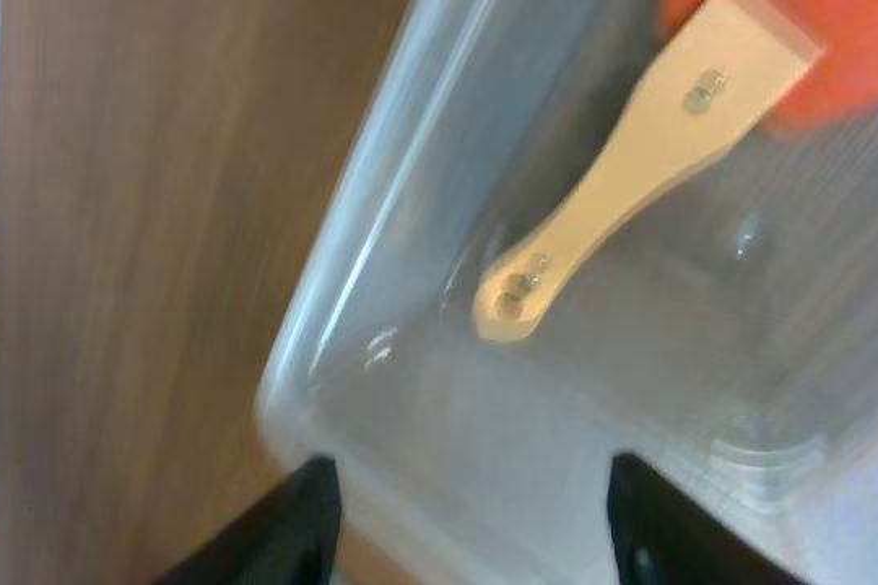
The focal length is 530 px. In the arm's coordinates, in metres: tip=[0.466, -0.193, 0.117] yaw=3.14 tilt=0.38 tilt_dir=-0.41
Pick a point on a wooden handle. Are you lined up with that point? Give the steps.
Wooden handle: at (734, 59)
Where the gripper would land: (588, 289)
Gap right in the picture ≈ 0.040 m
Gap up in the picture ≈ 0.080 m
Picture right, in the arm's axes = (cos(yaw), sin(yaw)) = (cos(3.14), sin(3.14)) = (-1.000, 0.002)
Picture up, in the arm's axes = (-sin(yaw), cos(yaw)) = (-0.002, -1.000)
Move = gap right · picture right + gap up · picture up = 0.040 · (-1.000, 0.002) + 0.080 · (-0.002, -1.000) = (-0.040, -0.080) m
New position = tip + move = (0.466, -0.193) + (-0.040, -0.080) = (0.426, -0.273) m
Length of the move = √((-0.040)² + (-0.080)²) = 0.089 m
Lined up (within 0.02 m)? 0.089 ≥ 0.02, so no
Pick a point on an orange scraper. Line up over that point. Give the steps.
Orange scraper: at (789, 62)
Where the gripper would land: (588, 289)
Gap right in the picture ≈ 0.054 m
Gap up in the picture ≈ 0.079 m
Picture right, in the arm's axes = (cos(yaw), sin(yaw)) = (cos(3.14), sin(3.14)) = (-1.000, 0.002)
Picture up, in the arm's axes = (-sin(yaw), cos(yaw)) = (-0.002, -1.000)
Move = gap right · picture right + gap up · picture up = 0.054 · (-1.000, 0.002) + 0.079 · (-0.002, -1.000) = (-0.054, -0.079) m
New position = tip + move = (0.466, -0.193) + (-0.054, -0.079) = (0.412, -0.272) m
Length of the move = √((-0.054)² + (-0.079)²) = 0.096 m
Lined up before the move (within 0.02 m)? 0.096 ≥ 0.02, so no
